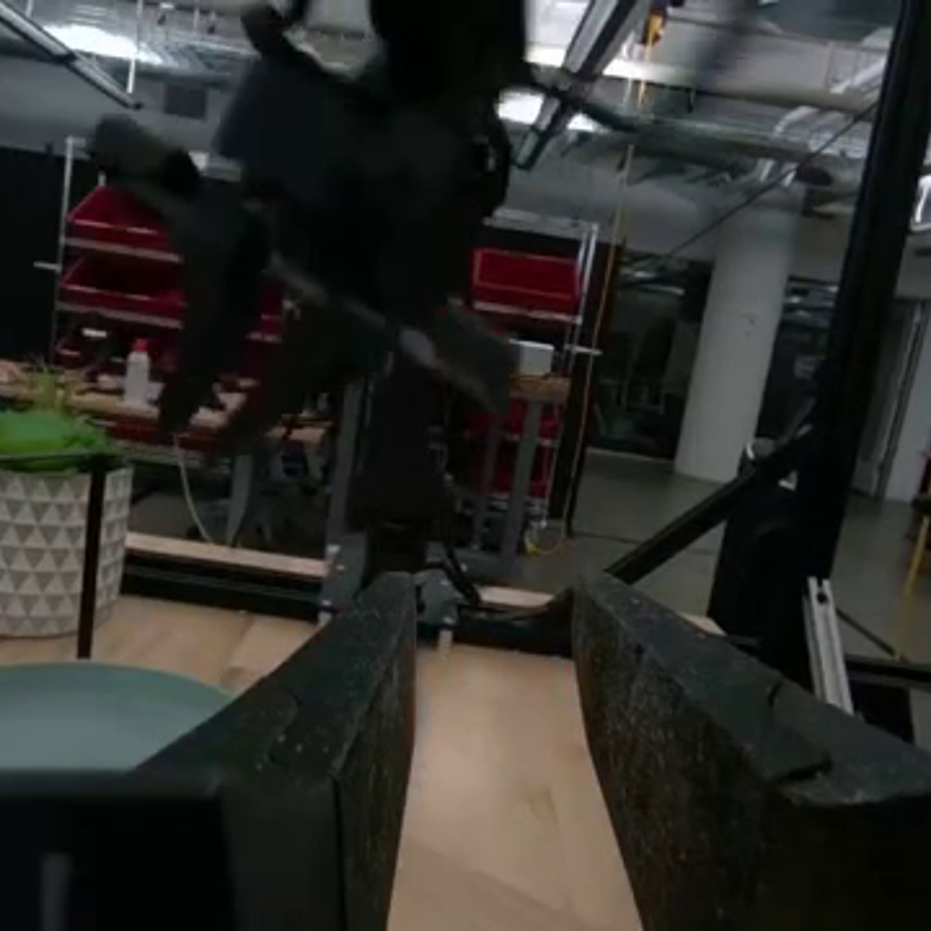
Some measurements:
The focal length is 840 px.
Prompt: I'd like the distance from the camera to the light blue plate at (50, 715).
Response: approximately 41.2 cm

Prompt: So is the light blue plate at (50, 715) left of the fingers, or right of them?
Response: left

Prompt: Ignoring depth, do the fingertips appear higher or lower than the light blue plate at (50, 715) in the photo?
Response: higher

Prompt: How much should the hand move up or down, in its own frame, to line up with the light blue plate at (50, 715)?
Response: down: 19.8 cm

